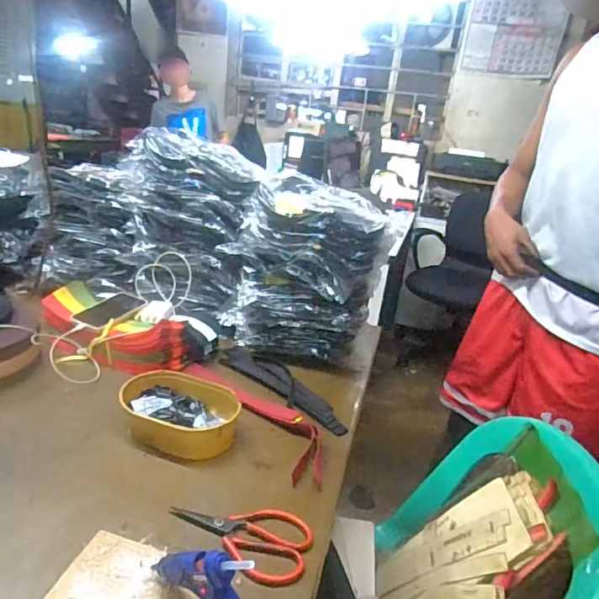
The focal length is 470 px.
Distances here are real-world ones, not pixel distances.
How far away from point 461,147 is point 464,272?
759 mm

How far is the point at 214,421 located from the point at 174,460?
9.9 centimetres

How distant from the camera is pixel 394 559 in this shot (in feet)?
2.752

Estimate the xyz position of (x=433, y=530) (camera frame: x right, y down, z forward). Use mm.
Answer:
(232, 400, 811)

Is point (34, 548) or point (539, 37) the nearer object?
point (34, 548)

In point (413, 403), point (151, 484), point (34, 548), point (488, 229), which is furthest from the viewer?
point (413, 403)

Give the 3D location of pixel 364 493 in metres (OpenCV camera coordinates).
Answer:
(0.225, 0.669, 1.615)

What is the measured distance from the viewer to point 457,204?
251.0 cm

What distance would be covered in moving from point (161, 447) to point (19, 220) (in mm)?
665

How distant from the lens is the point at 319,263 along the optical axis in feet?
2.784

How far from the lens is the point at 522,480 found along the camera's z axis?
30.32 inches

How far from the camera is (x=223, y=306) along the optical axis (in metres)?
0.993

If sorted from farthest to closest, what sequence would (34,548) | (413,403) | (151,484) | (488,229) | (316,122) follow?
1. (316,122)
2. (413,403)
3. (488,229)
4. (151,484)
5. (34,548)

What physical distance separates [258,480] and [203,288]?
460 mm

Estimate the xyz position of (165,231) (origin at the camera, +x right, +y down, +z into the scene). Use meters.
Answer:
(-0.286, -0.145, 1.000)

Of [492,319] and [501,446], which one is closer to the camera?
[501,446]

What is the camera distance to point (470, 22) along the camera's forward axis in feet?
7.894

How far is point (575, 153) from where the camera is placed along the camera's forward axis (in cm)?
78.3

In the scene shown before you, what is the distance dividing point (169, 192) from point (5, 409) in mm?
470

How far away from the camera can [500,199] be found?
39.78 inches

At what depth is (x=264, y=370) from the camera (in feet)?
2.961

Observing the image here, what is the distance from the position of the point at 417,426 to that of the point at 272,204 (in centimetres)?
172.0

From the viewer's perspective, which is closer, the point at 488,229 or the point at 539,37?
the point at 488,229
